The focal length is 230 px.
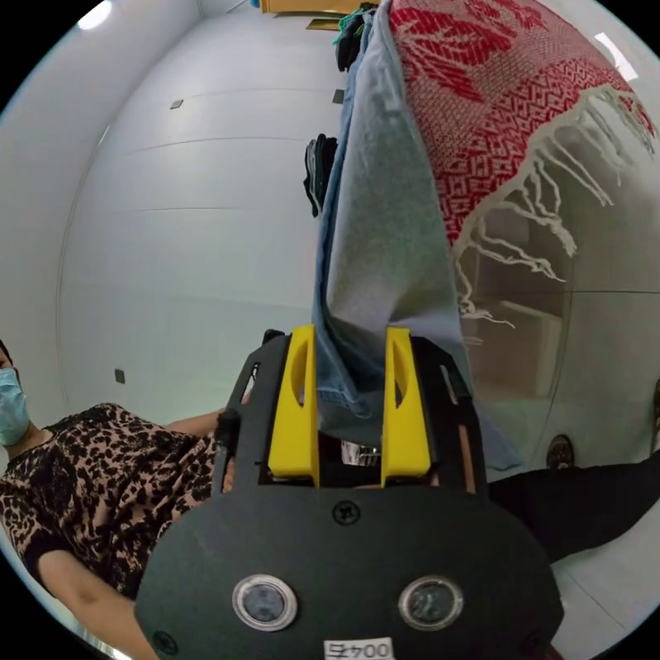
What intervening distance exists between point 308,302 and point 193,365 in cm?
83.6

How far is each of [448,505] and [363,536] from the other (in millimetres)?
22

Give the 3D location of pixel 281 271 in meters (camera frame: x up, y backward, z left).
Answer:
(0.335, -1.294, 0.282)

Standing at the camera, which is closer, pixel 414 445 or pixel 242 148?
pixel 414 445

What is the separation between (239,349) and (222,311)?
246 millimetres

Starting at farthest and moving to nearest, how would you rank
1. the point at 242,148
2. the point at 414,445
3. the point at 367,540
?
the point at 242,148, the point at 414,445, the point at 367,540

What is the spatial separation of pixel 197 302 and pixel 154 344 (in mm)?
438

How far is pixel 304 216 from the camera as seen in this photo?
4.140 ft

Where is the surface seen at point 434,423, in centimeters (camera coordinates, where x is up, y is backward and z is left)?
(-3.1, -6.7, -3.4)

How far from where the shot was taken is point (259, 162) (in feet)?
3.957

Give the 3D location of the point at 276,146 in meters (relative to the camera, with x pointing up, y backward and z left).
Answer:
(1.160, -1.194, 0.367)

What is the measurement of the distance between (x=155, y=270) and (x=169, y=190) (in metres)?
0.557

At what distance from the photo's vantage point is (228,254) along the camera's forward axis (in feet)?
4.158

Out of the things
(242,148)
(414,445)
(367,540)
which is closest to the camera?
(367,540)

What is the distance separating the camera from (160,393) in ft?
4.406

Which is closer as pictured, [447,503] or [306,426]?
[447,503]

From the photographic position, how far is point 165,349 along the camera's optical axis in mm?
1310

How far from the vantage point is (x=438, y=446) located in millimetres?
60

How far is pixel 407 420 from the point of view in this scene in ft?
0.227

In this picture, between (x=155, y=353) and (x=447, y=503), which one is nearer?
(x=447, y=503)

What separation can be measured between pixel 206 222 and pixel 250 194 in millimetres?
320

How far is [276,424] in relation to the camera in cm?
7.2

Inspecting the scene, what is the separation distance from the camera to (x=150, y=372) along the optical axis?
4.339ft
